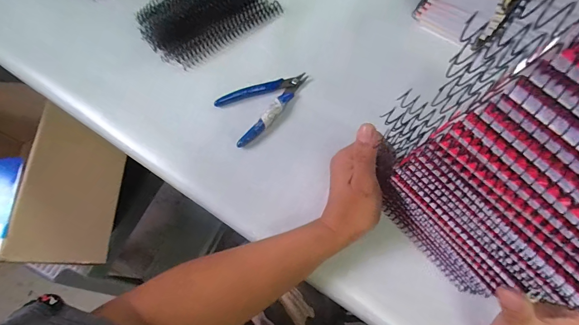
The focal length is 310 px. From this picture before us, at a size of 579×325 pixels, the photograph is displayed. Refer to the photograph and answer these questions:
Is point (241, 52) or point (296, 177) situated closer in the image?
point (296, 177)

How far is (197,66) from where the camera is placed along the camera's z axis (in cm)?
42.2

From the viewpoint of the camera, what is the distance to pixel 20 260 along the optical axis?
48.6 cm

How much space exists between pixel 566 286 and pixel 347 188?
0.157 metres

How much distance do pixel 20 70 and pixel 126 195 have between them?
35.6 centimetres

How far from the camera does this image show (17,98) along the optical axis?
0.616 metres

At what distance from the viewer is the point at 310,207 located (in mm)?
360

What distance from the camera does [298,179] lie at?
37.0cm

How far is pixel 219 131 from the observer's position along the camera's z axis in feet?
1.276

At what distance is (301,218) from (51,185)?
436 mm

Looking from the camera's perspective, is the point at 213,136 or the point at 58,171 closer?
the point at 213,136

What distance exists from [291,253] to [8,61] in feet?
1.574

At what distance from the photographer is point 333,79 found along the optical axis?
410mm

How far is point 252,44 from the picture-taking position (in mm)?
434

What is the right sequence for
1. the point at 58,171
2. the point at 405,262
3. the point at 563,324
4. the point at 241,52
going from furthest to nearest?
1. the point at 58,171
2. the point at 241,52
3. the point at 405,262
4. the point at 563,324

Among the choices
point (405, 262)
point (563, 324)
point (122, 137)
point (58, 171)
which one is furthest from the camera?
point (58, 171)

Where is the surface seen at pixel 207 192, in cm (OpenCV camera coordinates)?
(-9.5, 3.4, 36.6)

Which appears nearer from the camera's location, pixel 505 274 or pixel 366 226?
pixel 505 274

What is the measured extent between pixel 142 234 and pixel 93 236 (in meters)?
0.645

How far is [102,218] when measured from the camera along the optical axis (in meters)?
0.563

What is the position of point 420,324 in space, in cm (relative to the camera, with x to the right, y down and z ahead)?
(13.4, 16.6, 32.2)

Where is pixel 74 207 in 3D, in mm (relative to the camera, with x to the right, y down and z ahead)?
(-368, 77, 538)

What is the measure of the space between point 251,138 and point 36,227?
395 millimetres
